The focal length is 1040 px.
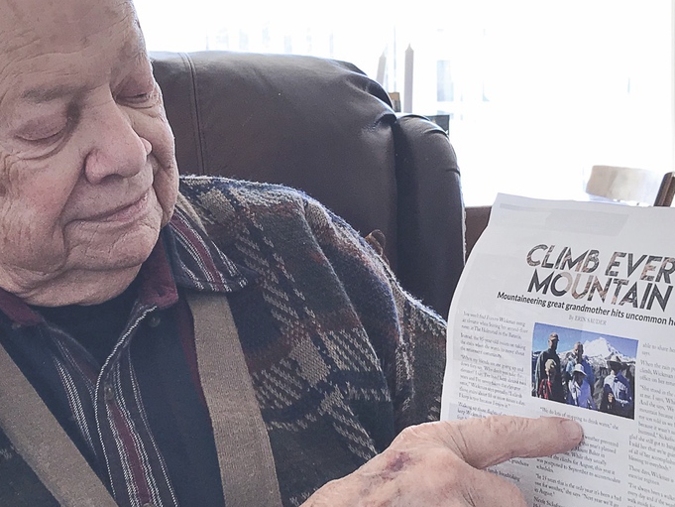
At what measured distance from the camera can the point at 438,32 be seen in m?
5.12

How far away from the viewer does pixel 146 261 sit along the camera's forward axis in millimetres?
978

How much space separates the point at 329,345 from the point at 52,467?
282mm

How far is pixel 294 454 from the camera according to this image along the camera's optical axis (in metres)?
0.94

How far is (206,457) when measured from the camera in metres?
0.91

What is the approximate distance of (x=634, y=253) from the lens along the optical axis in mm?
692

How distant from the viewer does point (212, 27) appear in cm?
493

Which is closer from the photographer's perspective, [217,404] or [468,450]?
[468,450]

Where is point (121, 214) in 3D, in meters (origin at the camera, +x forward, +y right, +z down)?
(0.91, -0.19, -0.03)

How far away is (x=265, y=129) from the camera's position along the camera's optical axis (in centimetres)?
128

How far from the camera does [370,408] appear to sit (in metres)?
0.99

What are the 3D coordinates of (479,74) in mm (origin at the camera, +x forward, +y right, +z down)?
(5182, 699, -881)

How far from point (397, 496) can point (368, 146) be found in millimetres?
665

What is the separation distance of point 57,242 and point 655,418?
0.52 meters

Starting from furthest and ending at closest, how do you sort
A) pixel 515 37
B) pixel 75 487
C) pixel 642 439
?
pixel 515 37 > pixel 75 487 > pixel 642 439

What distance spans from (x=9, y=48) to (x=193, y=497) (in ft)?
1.34

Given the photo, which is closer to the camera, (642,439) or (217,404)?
(642,439)

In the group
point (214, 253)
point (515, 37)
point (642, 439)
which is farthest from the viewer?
point (515, 37)

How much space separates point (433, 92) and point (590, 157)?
85cm

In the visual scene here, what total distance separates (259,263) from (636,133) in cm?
458

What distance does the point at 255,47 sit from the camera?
4981 millimetres

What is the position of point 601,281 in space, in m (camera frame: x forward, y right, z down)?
(0.69, 0.17, 0.02)

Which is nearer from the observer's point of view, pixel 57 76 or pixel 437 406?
pixel 57 76
